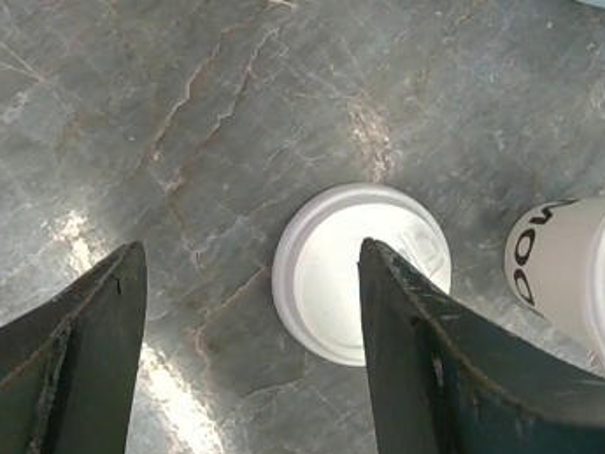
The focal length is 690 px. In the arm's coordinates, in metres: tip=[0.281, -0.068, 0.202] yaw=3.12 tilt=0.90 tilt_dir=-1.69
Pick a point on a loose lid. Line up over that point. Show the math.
Loose lid: pixel (328, 274)
Spot straight below the gripper: (209, 213)
Error right in the image: about 0.056 m
Error up in the image: about -0.029 m
Image right, in the arm's axes = (cos(yaw), sin(yaw)) = (cos(3.12), sin(3.12)) = (-1.000, 0.022)
Image up, in the arm's axes = (-sin(yaw), cos(yaw)) = (-0.022, -1.000)
Move = error right * image right + error up * image up = 0.056 * (-1.000, 0.022) + (-0.029) * (-0.022, -1.000) = (-0.055, 0.030) m
New position = tip + move = (0.281, -0.068) + (-0.055, 0.030) = (0.226, -0.038) m
Length of the move = sqrt((-0.055)^2 + 0.030^2) = 0.063 m
Lined up before the move (within 0.02 m)? 0.063 >= 0.02, so no
